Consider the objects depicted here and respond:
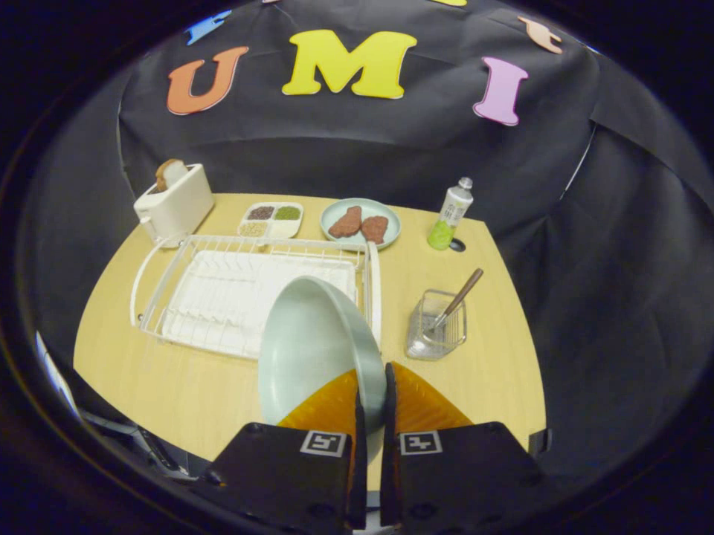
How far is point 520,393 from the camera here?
0.326 meters

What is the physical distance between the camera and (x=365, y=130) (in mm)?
603

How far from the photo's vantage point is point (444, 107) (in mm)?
511

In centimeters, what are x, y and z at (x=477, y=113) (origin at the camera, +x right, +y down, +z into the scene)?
(34.5, -54.5, 50.2)

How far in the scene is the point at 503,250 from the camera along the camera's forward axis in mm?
916

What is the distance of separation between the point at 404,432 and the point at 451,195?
1.691 feet

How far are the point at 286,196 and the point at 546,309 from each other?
3.609 ft

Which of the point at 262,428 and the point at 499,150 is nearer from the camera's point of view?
the point at 262,428

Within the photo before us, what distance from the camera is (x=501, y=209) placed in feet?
2.539

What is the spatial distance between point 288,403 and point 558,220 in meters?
1.065

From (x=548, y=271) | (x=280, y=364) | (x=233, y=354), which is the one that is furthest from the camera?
(x=548, y=271)

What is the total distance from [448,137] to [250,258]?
682mm

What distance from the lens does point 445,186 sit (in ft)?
2.420

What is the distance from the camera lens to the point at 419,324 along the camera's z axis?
35.5 centimetres

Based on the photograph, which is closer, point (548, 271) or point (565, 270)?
point (565, 270)

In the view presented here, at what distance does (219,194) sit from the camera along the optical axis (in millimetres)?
728

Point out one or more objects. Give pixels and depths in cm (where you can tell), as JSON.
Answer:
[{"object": "white toaster", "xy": [174, 204]}, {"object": "spoon", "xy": [458, 297], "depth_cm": 35.4}, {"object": "table", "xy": [140, 371]}, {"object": "small wire basket", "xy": [436, 336]}, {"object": "small bottle", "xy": [449, 215], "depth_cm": 50.7}, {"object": "dish rack", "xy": [207, 297], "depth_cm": 42.4}]

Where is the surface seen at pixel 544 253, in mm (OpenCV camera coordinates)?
(771, -73, 765)
